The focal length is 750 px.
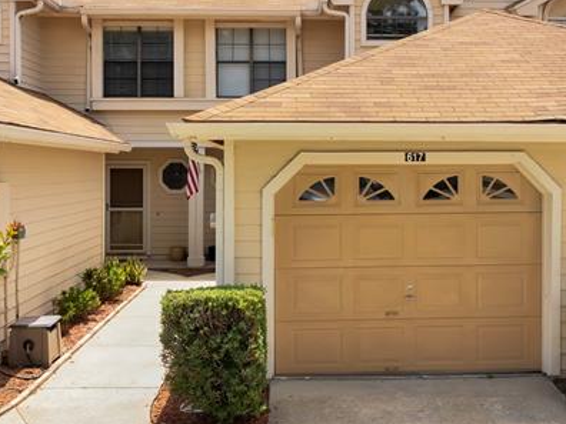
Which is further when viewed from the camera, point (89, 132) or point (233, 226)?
point (89, 132)

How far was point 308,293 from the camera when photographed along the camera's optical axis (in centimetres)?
858

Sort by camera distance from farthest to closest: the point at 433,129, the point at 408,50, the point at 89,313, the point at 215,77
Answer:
the point at 215,77
the point at 89,313
the point at 408,50
the point at 433,129

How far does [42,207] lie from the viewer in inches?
443

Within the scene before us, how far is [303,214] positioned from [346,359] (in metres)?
1.75

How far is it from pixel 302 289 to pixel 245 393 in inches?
75.1

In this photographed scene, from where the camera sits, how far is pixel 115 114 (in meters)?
16.9

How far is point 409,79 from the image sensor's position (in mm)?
9034

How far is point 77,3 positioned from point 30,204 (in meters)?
7.13

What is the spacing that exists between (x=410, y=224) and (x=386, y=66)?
84.9 inches

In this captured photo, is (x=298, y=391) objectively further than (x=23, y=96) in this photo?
No

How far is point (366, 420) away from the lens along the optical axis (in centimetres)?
734

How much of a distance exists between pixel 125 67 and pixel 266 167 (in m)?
9.72

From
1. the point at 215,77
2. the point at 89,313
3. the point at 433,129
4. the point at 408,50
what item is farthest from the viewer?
the point at 215,77

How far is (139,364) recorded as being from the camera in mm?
9390

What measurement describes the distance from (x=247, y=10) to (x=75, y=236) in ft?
20.8

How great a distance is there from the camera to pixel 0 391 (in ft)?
27.5

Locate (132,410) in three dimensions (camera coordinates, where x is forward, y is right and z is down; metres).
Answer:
(7.72, -1.51, 2.00)

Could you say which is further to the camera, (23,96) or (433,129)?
(23,96)

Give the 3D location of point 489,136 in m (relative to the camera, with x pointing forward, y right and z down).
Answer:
(7.90, 2.22, -0.82)

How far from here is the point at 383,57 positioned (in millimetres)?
9570

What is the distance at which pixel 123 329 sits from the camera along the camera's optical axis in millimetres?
11280

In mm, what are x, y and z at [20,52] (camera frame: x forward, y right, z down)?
(15396, -5337, -3285)
